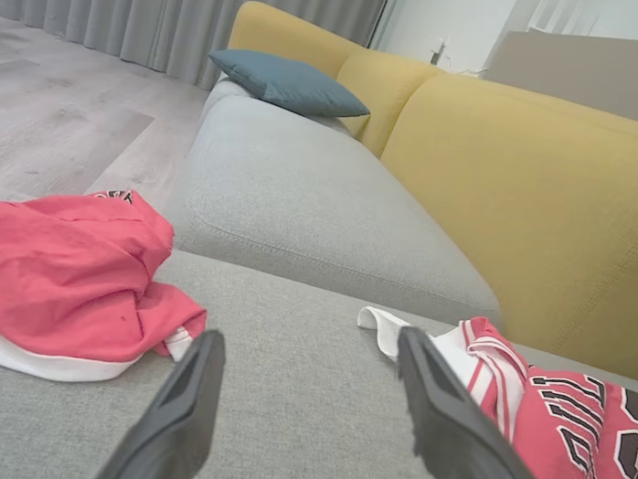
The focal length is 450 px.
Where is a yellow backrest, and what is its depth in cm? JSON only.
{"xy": [619, 226], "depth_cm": 63.2}
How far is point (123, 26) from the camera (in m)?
3.07
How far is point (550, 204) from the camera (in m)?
0.76
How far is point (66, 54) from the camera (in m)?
2.61
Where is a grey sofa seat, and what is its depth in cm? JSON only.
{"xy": [290, 205], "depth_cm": 66.8}
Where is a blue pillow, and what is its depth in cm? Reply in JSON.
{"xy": [285, 81], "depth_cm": 154.7}
